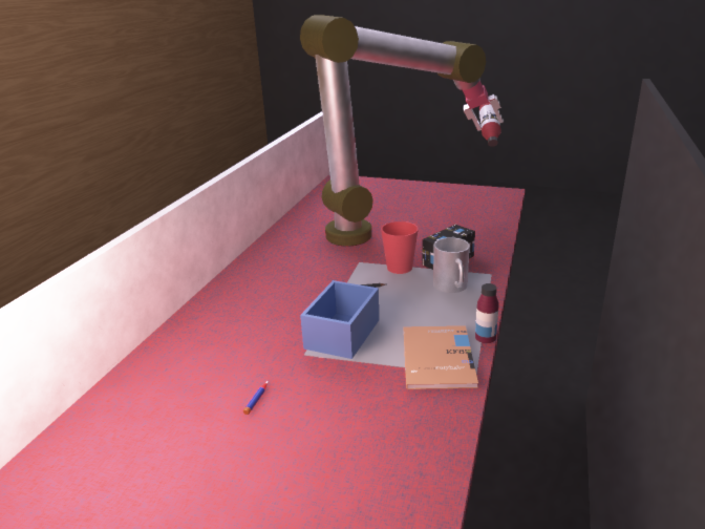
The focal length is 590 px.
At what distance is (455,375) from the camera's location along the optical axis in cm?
108.6

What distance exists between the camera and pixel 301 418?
3.359ft

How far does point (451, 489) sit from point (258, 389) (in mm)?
395

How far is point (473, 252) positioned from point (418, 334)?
0.412m

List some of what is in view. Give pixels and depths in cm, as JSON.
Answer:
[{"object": "bottle", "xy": [489, 124], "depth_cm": 179.1}, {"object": "cup", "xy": [400, 246], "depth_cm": 142.9}, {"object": "bin", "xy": [341, 309], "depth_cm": 130.7}, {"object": "mug", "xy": [450, 265], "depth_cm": 134.6}]

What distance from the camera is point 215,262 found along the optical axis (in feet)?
4.924

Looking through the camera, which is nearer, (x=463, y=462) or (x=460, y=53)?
(x=463, y=462)

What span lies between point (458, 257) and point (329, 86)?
52.6cm

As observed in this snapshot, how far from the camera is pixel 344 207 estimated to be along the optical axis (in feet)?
5.171

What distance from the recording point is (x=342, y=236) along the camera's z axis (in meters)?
1.619

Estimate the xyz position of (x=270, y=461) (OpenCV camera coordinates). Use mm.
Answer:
(-128, 308, 939)

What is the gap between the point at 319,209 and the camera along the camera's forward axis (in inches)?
74.32

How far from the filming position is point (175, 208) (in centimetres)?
131.8

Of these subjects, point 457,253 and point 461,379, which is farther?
point 457,253

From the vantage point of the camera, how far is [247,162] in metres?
1.600

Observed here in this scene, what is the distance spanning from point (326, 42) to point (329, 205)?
432 millimetres

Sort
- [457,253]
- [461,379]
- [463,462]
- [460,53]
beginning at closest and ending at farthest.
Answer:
[463,462]
[461,379]
[457,253]
[460,53]

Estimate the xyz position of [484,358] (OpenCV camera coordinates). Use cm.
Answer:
(25.8, 18.4, 114.8)
